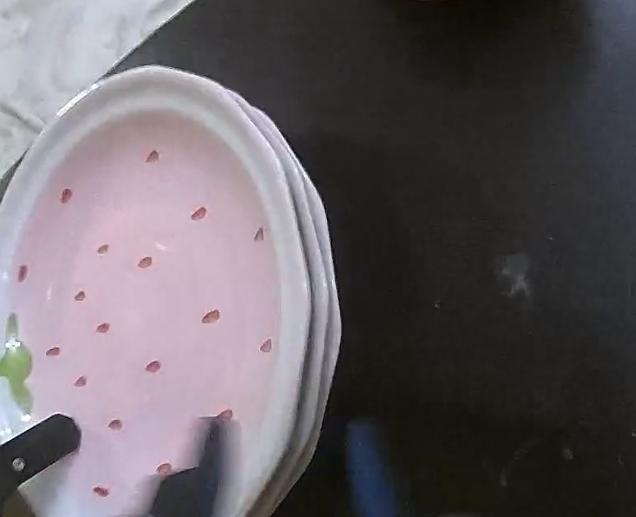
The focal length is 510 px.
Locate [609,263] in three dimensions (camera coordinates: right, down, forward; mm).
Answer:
(88, 0, 135)

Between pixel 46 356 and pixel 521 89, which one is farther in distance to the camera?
pixel 46 356

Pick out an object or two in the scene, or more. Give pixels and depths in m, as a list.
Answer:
- mat [598,251]: 0.137 m

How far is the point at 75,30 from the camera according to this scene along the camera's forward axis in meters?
0.300

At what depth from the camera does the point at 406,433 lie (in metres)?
0.160

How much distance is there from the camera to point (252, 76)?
0.212 m

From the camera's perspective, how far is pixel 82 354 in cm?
21.2

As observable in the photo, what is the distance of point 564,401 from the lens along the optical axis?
13.7 cm

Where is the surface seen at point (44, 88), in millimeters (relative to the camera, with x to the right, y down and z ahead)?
(-191, -126, 307)

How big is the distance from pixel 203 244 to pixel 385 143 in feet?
0.248

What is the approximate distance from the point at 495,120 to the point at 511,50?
28 millimetres

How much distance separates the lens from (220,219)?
0.177 metres

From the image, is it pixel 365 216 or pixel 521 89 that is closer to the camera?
pixel 521 89

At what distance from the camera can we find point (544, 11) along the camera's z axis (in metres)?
0.152

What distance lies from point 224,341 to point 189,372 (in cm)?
2.2

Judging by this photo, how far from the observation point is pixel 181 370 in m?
0.182

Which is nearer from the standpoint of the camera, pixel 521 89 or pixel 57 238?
pixel 521 89

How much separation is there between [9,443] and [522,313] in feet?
0.646
